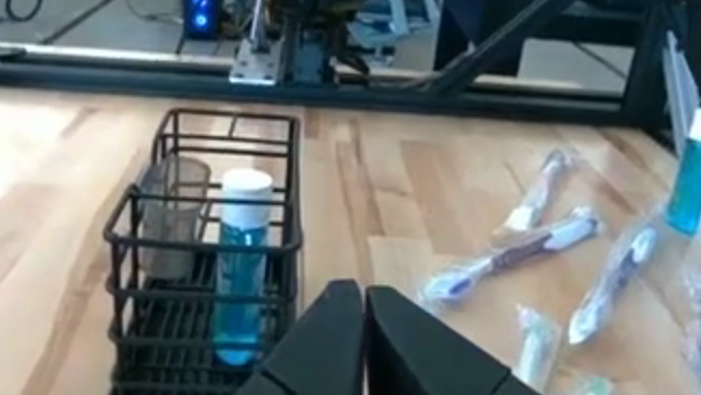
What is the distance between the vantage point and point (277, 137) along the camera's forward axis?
0.629 m

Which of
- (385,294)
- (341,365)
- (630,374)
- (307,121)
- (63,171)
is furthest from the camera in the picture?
(307,121)

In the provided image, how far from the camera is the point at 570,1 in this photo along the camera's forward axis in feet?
2.366

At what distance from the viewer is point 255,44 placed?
28.36 inches

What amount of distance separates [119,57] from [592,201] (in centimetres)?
51.8

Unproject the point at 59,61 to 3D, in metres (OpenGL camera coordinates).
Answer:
(-0.314, 0.146, -0.727)

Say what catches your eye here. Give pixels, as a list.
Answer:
- black wire-sided holder (201, 275)

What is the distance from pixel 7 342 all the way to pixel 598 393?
0.303 metres

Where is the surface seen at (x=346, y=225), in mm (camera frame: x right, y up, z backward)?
(-4, -20, -503)

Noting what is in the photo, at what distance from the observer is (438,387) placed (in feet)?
0.238

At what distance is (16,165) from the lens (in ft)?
1.724

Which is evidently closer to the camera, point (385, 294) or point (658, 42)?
point (385, 294)

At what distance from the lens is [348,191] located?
0.555 metres

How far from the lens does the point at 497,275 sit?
0.467m

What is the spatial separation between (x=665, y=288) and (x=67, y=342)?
0.372 metres

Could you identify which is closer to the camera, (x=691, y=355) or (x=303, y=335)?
(x=303, y=335)

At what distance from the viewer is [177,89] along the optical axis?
2.339 feet

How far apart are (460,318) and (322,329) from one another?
33.9 centimetres
